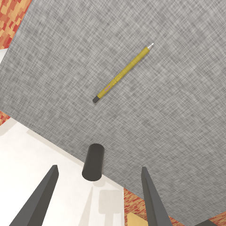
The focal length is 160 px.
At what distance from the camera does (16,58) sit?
26.7cm

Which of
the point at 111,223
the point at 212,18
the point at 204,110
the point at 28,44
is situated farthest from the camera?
the point at 111,223

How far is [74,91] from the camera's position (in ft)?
0.957

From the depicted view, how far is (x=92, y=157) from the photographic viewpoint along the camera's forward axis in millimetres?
307

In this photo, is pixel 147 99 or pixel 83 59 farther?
pixel 147 99

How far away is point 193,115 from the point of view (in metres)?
0.305

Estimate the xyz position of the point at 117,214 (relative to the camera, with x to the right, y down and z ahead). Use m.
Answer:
(0.020, 0.462, 0.719)

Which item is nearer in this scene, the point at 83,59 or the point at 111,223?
the point at 83,59

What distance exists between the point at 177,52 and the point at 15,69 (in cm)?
27.5

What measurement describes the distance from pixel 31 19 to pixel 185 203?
536 millimetres

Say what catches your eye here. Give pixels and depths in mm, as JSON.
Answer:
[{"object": "cylinder", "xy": [93, 163], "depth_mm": 295}, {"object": "pen", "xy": [123, 72], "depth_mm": 263}]

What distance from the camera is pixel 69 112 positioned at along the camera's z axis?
312 mm

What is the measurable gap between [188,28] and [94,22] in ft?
0.464

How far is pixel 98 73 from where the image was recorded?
27.4 cm

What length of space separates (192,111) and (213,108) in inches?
1.50

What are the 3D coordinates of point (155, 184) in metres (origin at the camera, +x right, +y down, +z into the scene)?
(0.108, 0.181, 0.401)

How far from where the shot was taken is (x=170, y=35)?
0.243 m

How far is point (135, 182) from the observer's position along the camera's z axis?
1.308 ft
